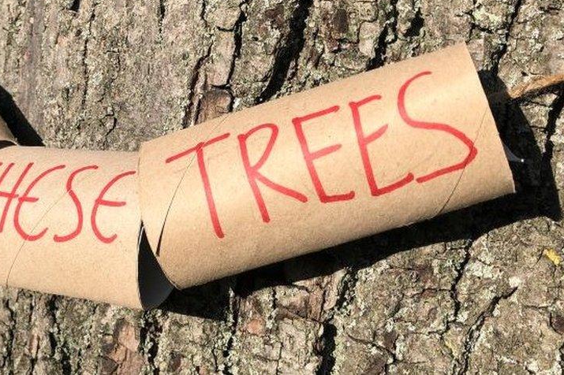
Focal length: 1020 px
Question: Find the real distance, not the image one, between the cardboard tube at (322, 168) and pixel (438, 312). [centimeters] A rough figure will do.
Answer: Approx. 7cm

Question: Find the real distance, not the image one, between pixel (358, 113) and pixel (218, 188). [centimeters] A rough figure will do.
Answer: Approx. 5cm

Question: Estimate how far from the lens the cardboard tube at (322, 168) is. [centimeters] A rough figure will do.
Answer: Approx. 29cm

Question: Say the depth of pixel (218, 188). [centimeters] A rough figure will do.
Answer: Approx. 30cm

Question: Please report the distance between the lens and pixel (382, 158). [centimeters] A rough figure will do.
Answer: Approx. 29cm

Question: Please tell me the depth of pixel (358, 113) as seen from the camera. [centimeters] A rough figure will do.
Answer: Approx. 29cm

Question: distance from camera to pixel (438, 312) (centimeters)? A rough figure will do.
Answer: Approx. 32cm

